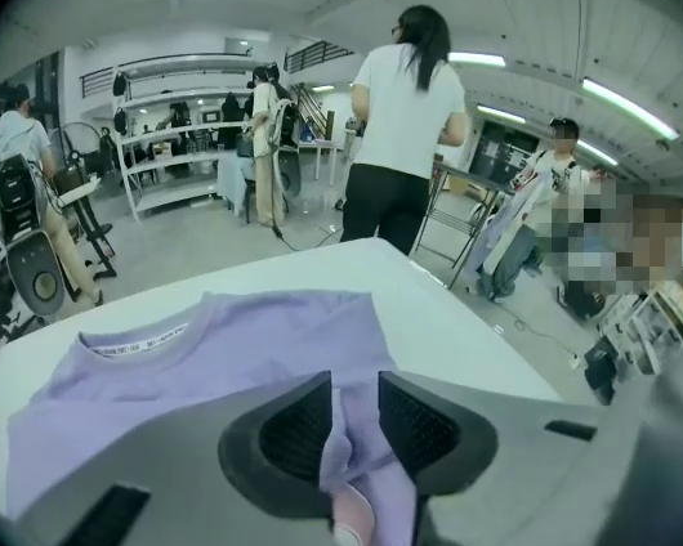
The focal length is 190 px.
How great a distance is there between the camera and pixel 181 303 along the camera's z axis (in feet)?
0.676

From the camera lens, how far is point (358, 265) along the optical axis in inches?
12.30

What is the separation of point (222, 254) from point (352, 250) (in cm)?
164.2

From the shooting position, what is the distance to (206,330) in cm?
18.0

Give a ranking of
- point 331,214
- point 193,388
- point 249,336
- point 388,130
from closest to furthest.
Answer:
point 193,388, point 249,336, point 388,130, point 331,214

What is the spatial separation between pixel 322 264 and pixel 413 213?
25.91 inches

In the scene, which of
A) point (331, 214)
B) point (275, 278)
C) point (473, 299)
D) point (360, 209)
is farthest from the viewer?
point (331, 214)

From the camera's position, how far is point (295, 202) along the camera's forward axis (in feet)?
8.492

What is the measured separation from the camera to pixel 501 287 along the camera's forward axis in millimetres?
1450

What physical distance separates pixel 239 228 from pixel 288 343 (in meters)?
2.105

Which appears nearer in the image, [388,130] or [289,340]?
[289,340]

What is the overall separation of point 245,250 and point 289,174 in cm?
81.6

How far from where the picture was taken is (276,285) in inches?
10.09

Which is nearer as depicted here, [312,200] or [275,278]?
[275,278]

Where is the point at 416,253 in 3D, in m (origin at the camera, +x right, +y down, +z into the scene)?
(0.817, -0.221, 2.023)

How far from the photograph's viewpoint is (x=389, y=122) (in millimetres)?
610

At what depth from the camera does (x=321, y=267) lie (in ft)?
0.974

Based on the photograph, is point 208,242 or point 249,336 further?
point 208,242

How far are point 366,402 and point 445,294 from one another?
220 millimetres

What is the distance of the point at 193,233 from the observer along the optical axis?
177.8 cm

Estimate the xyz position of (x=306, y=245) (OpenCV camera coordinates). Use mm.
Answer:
(-338, -264, 1842)

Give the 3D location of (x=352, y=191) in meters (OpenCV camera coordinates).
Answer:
(0.045, -0.356, 0.810)

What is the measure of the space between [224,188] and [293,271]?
226.2 cm
